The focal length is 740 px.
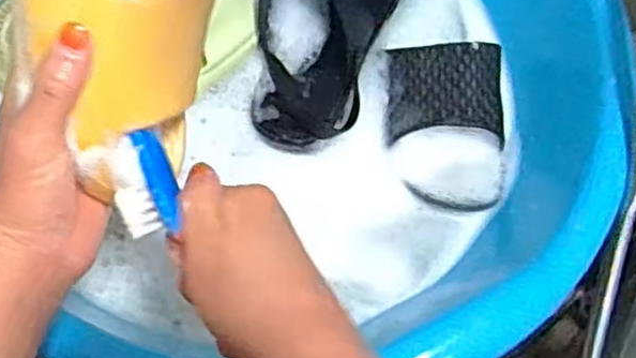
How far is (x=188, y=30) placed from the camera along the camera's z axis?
348mm

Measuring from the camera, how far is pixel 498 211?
646 millimetres

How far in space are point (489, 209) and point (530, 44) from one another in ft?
0.508

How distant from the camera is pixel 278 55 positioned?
2.173 feet

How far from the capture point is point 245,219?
0.338 meters

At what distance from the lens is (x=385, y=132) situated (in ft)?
2.132

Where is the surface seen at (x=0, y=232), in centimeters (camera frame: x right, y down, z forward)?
(-14.3, 2.4, 31.9)

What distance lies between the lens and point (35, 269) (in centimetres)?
32.6

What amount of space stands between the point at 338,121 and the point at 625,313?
0.294 m

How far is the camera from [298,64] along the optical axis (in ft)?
2.175

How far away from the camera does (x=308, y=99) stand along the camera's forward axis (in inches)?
25.56

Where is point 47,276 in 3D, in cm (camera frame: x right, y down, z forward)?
(-12.5, 4.5, 33.2)

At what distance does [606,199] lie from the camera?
0.559m

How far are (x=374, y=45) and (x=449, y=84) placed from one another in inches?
3.12

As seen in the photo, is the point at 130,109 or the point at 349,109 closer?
the point at 130,109

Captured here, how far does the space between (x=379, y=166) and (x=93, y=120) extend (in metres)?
0.350

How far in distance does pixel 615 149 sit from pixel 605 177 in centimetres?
2.5

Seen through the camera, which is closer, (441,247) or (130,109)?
(130,109)

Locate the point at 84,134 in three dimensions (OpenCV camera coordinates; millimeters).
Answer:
(-109, -20, 330)

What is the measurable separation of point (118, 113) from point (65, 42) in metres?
0.041
